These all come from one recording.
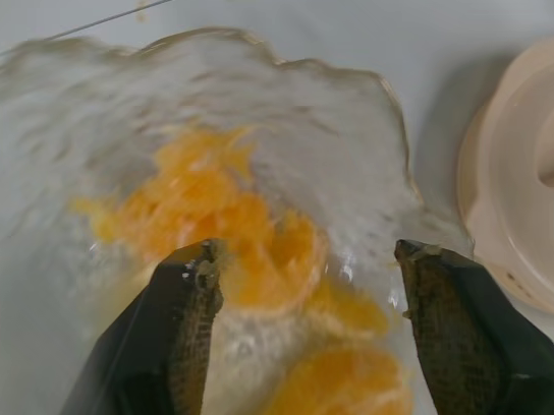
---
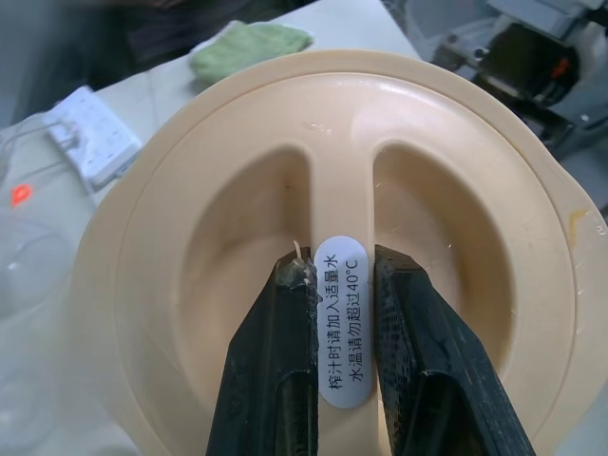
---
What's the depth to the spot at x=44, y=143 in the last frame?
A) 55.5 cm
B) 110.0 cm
A) 55.5 cm
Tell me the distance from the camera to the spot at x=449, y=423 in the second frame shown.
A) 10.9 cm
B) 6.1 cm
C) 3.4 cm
B) 6.1 cm
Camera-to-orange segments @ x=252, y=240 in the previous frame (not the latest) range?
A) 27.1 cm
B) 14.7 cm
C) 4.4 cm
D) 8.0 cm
B) 14.7 cm
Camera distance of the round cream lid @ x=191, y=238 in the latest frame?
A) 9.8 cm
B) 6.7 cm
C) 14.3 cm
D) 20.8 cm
A) 9.8 cm
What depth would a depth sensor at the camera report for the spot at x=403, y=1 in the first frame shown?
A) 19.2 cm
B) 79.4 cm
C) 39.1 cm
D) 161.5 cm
A) 19.2 cm
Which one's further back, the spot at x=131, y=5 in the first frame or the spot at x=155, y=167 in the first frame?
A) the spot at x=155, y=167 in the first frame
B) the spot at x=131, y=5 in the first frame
B) the spot at x=131, y=5 in the first frame
